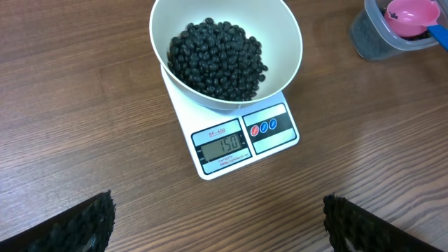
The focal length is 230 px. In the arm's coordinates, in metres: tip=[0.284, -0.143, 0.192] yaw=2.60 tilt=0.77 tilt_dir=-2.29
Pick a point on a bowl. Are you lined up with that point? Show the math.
Bowl: at (283, 66)
Where the gripper would land if lowered vertically: (196, 199)
Offset right in the image: about 0.096 m
Offset up in the image: about 0.155 m
Image right, in the arm's axes = (cos(yaw), sin(yaw)) = (cos(2.60), sin(2.60)) = (-0.857, 0.516)
Image up, in the arm's axes = (-sin(yaw), cos(yaw)) = (-0.516, -0.857)
Move = offset right * image right + offset up * image up = 0.096 * (-0.857, 0.516) + 0.155 * (-0.516, -0.857) = (-0.162, -0.083) m
New position = tip + move = (0.284, -0.143) + (-0.162, -0.083) = (0.122, -0.226) m
Distance to move = sqrt((-0.162)^2 + (-0.083)^2) = 0.182 m
Lined up (within 0.02 m)? 0.182 >= 0.02, so no
